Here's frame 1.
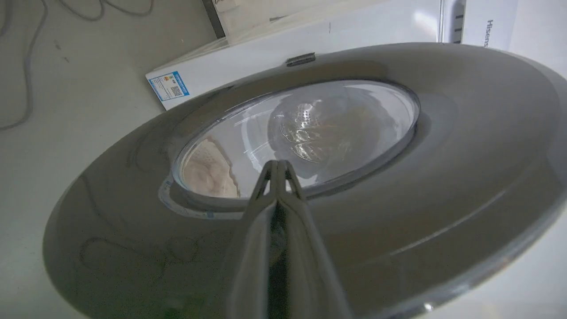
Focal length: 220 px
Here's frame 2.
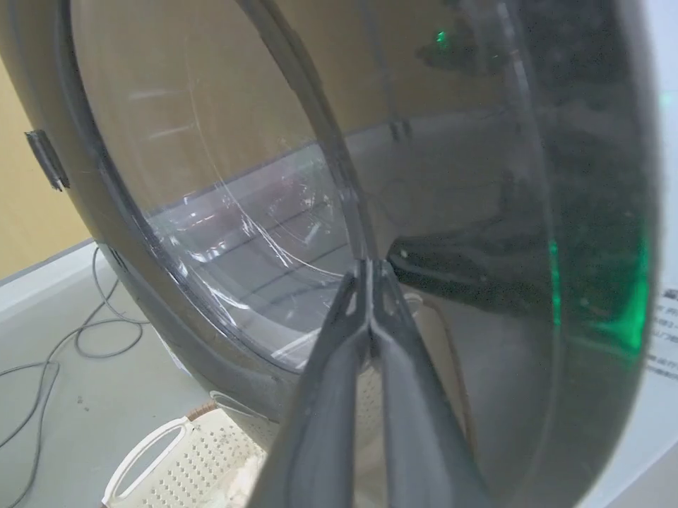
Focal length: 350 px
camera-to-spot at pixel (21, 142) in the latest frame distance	813mm
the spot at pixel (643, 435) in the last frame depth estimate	161mm
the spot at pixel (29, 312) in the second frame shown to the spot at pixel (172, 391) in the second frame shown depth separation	217mm
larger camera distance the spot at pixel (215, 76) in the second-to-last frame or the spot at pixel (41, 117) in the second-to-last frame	the spot at pixel (215, 76) in the second-to-last frame
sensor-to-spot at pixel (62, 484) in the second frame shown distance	556mm
